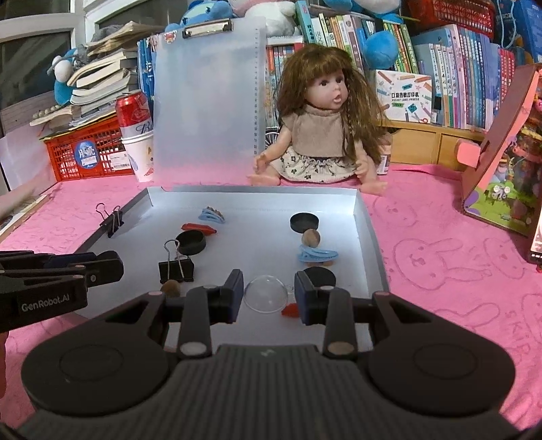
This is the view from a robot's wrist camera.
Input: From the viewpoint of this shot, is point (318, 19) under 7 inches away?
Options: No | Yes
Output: No
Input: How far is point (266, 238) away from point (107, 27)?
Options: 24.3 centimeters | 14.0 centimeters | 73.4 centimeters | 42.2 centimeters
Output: 73.4 centimeters
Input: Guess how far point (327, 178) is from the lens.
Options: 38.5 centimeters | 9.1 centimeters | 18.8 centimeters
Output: 38.5 centimeters
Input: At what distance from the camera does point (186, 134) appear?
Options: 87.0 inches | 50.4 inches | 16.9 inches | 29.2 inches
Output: 16.9 inches
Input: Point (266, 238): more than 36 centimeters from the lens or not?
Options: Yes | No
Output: No
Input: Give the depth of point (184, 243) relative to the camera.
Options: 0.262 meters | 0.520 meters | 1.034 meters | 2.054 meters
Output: 0.262 meters
